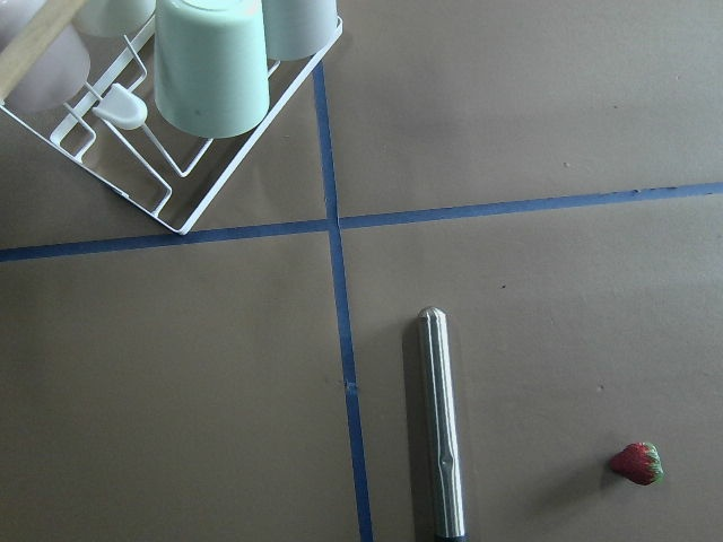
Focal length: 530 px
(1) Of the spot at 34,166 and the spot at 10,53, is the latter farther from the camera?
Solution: no
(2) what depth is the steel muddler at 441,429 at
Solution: Somewhere near 406 mm.
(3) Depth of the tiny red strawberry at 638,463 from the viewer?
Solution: It's 402 mm away.
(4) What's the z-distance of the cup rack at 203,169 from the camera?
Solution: 432 mm.
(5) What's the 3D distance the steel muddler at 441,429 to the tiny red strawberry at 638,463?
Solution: ~154 mm
